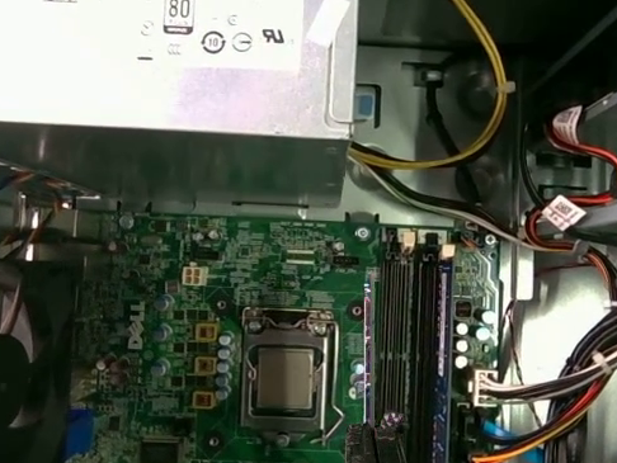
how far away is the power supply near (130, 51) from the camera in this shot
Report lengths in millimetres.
The distance from the camera to the power supply near (130, 51) is 148 millimetres.
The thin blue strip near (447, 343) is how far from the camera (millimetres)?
The depth of the thin blue strip near (447, 343) is 259 millimetres.
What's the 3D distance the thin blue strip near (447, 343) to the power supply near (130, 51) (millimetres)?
The Euclidean distance from the thin blue strip near (447, 343) to the power supply near (130, 51) measures 200 millimetres.
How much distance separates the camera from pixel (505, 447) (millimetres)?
The distance between the lens and pixel (505, 447) is 232 millimetres.
